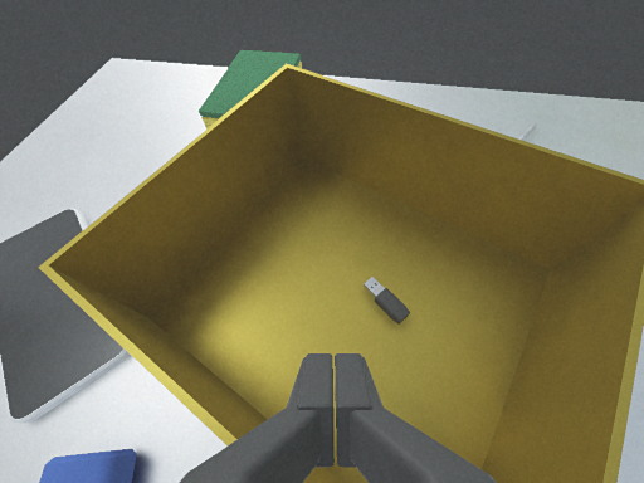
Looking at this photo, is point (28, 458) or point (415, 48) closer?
point (28, 458)

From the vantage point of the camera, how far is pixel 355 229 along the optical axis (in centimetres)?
23.6

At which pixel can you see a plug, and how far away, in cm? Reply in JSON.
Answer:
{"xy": [388, 301], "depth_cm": 19.5}

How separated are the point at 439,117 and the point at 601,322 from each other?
0.124 meters

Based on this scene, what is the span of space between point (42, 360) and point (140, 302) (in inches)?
2.89

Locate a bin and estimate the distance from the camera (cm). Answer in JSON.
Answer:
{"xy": [409, 216], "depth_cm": 23.9}

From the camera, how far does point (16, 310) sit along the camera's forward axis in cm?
21.5

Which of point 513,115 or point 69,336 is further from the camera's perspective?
point 513,115

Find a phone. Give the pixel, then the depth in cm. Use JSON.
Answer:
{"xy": [45, 325], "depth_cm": 20.7}

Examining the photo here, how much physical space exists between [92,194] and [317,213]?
0.212m

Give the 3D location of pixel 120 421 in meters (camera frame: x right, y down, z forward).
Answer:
(-0.121, 0.108, 0.181)

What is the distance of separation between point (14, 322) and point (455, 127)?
1.037ft

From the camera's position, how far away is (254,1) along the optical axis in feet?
7.403

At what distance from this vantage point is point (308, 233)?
0.238 meters

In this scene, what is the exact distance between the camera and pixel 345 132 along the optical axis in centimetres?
22.4

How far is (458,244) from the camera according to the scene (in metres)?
0.224

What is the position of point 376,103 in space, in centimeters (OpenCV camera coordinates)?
(3.4, -8.6, 18.9)

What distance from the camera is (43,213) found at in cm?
27.2

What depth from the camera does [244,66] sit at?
303 millimetres

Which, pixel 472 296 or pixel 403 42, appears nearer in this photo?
pixel 472 296
